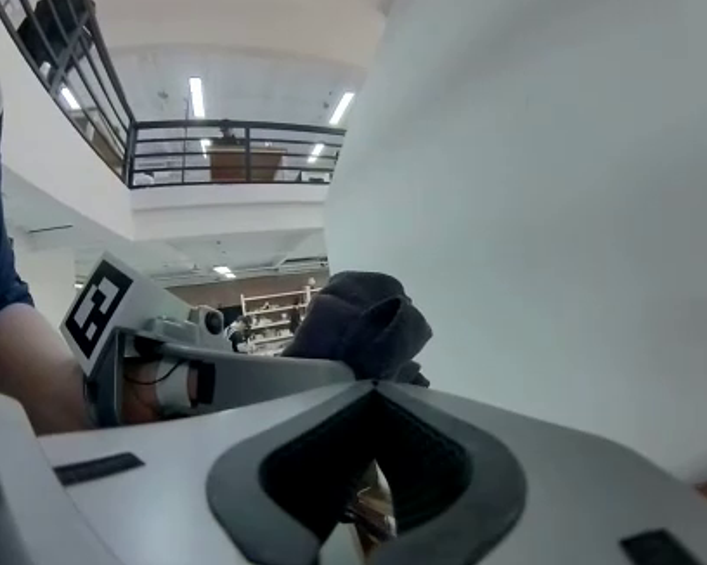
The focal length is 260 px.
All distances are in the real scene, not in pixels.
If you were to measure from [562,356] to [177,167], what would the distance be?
397.5 cm

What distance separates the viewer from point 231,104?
350.3cm

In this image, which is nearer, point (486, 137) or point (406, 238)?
point (486, 137)

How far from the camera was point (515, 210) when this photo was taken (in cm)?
31.4

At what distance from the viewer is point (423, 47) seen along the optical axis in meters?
0.398

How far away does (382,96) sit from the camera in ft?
1.837

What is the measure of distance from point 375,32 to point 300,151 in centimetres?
237.9

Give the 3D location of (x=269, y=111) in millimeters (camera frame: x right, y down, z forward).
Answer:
(-1428, -2723, 3701)

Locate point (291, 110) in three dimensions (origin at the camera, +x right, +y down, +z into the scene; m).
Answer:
(-1.067, -2.777, 3.747)

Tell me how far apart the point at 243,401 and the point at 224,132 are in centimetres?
367.7

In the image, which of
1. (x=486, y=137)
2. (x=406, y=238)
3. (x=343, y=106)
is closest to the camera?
(x=486, y=137)

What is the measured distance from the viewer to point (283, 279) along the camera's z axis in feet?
20.057

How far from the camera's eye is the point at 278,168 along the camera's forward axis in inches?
121.24

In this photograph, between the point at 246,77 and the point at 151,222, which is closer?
the point at 151,222

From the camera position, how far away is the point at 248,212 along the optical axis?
274.6cm

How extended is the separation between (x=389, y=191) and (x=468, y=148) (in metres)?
0.256

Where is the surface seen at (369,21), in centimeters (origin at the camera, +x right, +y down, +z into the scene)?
(13.5, -404.0, 296.7)

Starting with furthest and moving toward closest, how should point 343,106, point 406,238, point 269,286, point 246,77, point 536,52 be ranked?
1. point 269,286
2. point 343,106
3. point 246,77
4. point 406,238
5. point 536,52

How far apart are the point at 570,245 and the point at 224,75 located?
4.741 metres

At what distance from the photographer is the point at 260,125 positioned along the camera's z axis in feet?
9.467

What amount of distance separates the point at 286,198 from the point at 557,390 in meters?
2.962

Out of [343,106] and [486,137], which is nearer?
[486,137]

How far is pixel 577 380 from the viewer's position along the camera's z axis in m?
0.257
